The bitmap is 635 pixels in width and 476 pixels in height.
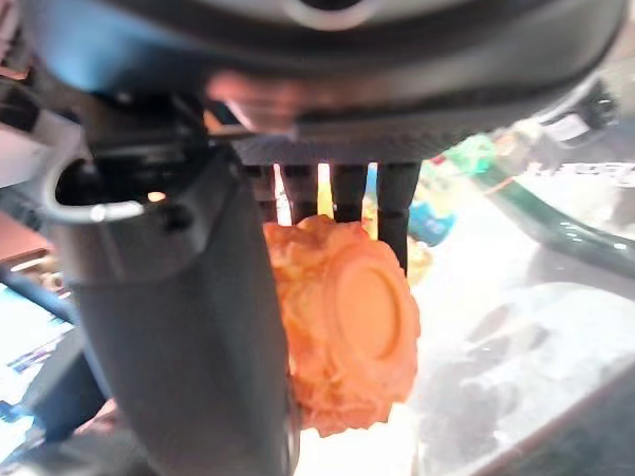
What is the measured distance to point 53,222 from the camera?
4.5cm

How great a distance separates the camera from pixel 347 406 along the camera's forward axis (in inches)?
3.68

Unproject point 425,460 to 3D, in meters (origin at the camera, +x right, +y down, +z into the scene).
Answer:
(0.092, 0.191, 0.264)

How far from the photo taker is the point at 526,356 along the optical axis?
26.6 centimetres

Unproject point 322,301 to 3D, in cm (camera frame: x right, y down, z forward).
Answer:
(0.2, 1.9, 9.3)

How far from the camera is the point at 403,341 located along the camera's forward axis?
0.107 m

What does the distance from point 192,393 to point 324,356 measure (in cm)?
4.1

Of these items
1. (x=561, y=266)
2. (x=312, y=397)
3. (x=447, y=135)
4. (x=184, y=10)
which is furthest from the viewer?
(x=561, y=266)

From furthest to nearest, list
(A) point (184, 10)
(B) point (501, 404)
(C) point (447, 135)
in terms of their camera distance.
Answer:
(B) point (501, 404), (C) point (447, 135), (A) point (184, 10)

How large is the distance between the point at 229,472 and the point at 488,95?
0.087m

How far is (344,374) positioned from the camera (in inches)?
3.59

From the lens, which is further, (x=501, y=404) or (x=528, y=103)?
(x=501, y=404)

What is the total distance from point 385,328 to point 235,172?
0.074m

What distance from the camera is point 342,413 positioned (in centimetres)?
9.4

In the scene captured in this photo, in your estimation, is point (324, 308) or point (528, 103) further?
point (324, 308)

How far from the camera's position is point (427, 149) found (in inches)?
2.91

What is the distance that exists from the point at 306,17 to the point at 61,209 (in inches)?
1.66

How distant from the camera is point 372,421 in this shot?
99 mm

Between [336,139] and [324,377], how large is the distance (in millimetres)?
65

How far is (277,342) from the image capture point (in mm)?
70

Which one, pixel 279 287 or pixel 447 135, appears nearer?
pixel 447 135

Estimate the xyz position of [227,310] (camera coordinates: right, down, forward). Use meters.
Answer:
(-0.016, 0.013, 0.056)
